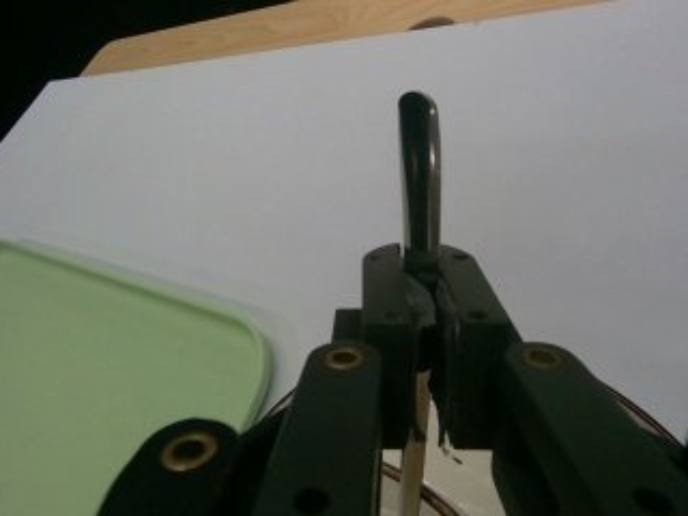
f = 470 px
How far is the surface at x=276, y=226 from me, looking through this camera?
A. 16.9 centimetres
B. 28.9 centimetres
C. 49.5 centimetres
B
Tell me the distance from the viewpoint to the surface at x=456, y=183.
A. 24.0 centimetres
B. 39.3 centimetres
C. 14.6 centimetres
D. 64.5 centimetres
A
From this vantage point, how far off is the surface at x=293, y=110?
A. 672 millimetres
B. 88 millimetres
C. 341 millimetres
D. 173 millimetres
C
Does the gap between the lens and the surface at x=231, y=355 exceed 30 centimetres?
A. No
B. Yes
A
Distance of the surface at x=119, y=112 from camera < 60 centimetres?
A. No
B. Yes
B
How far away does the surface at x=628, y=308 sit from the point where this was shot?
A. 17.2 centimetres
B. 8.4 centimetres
A
